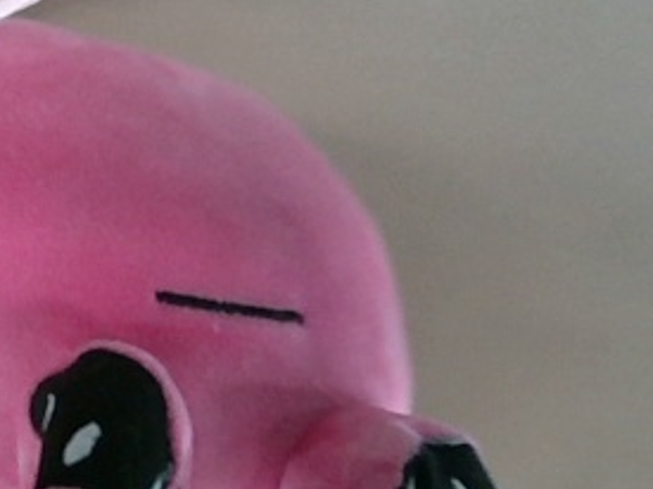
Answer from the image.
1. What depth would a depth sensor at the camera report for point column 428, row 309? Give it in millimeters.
That's 633 millimetres.
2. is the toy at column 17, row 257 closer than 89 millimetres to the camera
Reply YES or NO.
NO
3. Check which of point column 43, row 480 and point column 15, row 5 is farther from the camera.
Point column 15, row 5 is deeper.
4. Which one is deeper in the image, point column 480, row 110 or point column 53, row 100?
Point column 480, row 110 is farther.
